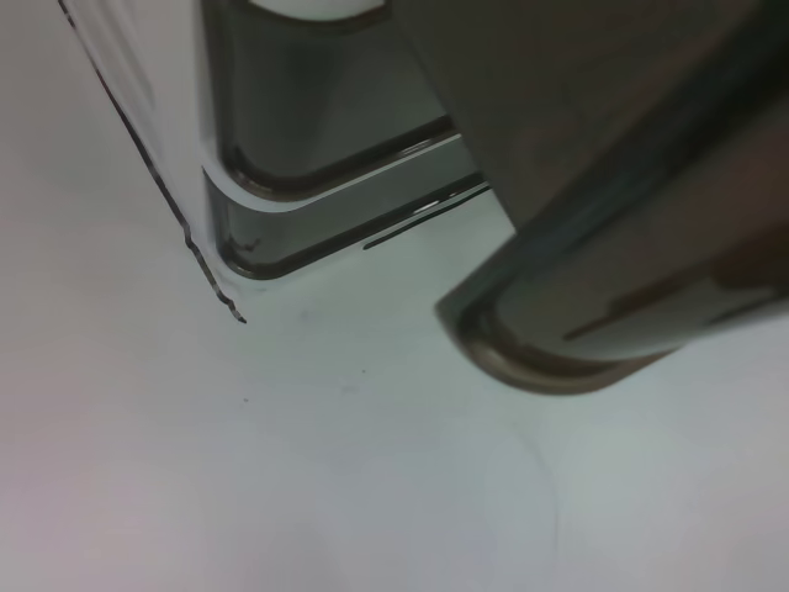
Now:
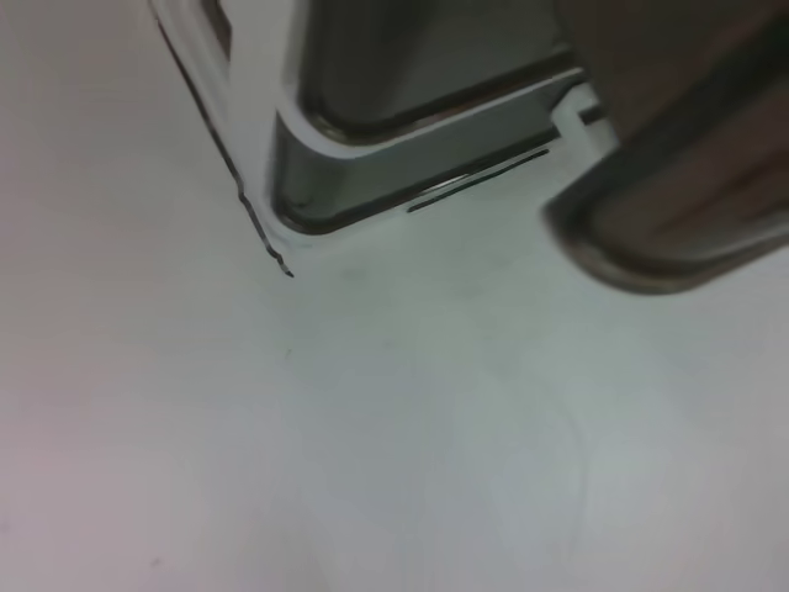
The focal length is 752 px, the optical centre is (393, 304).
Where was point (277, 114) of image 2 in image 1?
[203, 169]
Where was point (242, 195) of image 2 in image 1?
[189, 239]
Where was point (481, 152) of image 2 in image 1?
[432, 187]
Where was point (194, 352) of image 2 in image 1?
[144, 406]
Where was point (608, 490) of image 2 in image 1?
[582, 528]
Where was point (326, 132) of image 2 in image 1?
[251, 189]
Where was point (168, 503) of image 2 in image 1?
[123, 566]
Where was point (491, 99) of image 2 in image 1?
[428, 142]
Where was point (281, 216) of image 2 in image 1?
[229, 262]
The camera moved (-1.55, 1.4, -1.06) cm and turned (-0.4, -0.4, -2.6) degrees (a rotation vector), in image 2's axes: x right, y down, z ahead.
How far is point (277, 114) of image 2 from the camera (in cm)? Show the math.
Same point in image 1: (203, 169)
Lens distortion: small
Corrected for the turn = (203, 169) rotated by (0.4, 0.4, 2.6) degrees = (215, 155)
Parallax in x = 215 - 277 = -62 px
Pixels from centre = 215 - 393 = -178 px
Depth = (focal length × move right - pixels from centre × move ahead) / parallax = (752 × (-1.55) - (-178) × (-1.06)) / (-62) = (-1165.6 - 188.68) / (-62) = -1354.28 / (-62) = 21.8 cm
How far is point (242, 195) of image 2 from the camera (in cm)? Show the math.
Same point in image 1: (189, 239)
Lens distortion: small
Corrected for the turn = (189, 239) rotated by (0.4, 0.4, 2.6) degrees = (198, 225)
Parallax in x = 198 - 242 = -44 px
Pixels from centre = 198 - 393 = -195 px
Depth = (focal length × move right - pixels from centre × move ahead) / parallax = (752 × (-1.55) - (-195) × (-1.06)) / (-44) = (-1165.6 - 206.7) / (-44) = -1372.3 / (-44) = 31.2 cm
